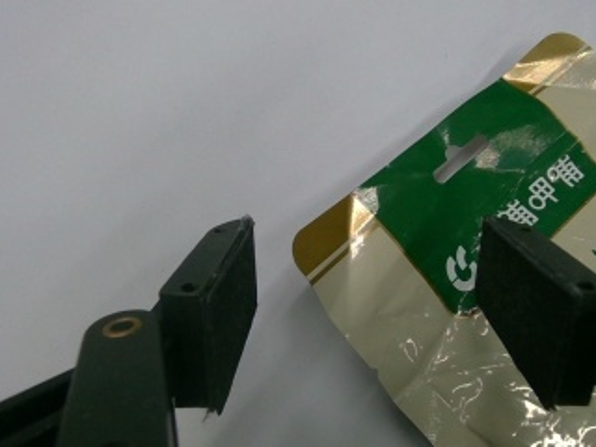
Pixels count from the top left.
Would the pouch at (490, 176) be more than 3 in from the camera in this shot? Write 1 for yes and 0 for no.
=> 1
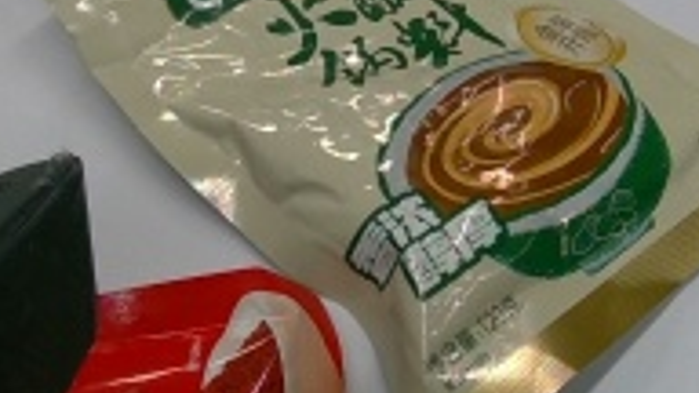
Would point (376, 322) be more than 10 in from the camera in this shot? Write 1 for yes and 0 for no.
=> 0
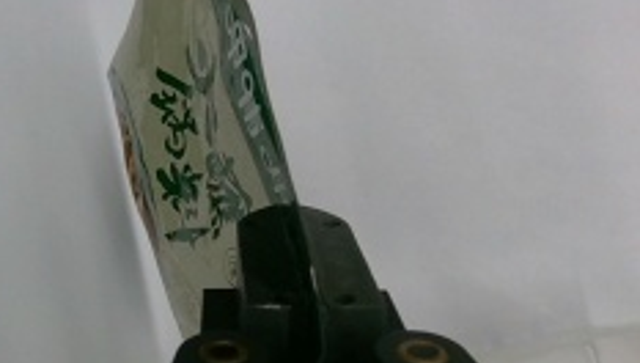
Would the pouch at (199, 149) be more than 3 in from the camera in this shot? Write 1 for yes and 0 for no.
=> 1
